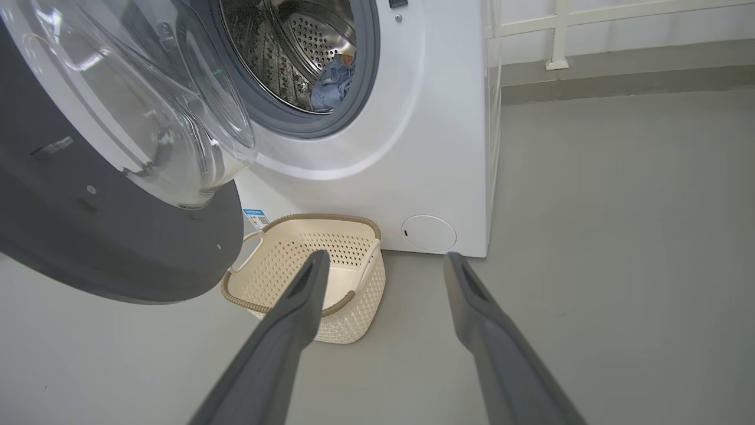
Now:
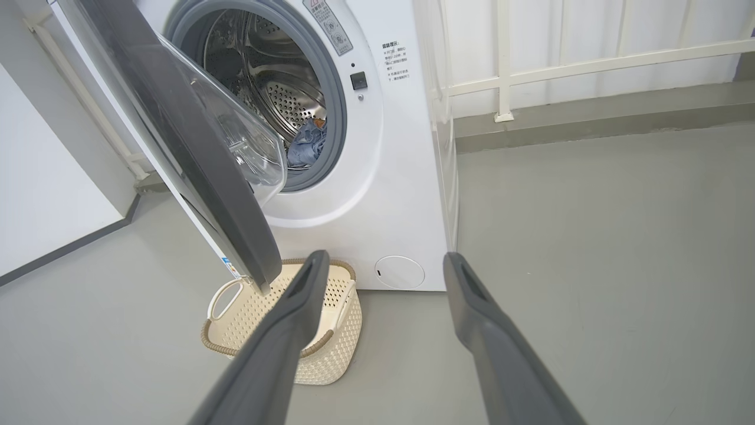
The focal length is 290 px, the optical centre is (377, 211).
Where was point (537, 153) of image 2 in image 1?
[590, 108]
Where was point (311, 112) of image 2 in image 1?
[338, 51]
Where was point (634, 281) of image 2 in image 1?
[699, 259]
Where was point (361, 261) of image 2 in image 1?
[386, 219]
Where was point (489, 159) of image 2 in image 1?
[534, 114]
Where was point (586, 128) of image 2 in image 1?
[652, 81]
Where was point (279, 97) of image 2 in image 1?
[304, 33]
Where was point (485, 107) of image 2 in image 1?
[535, 53]
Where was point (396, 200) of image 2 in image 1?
[430, 153]
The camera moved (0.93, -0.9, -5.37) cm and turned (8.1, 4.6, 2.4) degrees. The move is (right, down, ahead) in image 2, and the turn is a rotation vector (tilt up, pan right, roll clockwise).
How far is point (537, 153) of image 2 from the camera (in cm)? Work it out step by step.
In image 1: (590, 108)
Lens distortion: small
Corrected for the turn = (590, 108) rotated by (-8.1, -4.6, -2.4) degrees = (546, 149)
Parallax in x = 546 - 537 = 9 px, too small to triangulate
Depth ≈ 104.1 cm
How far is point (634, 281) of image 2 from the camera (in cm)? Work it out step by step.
In image 1: (699, 259)
Lens distortion: too large to triangulate
Depth ≈ 52.1 cm
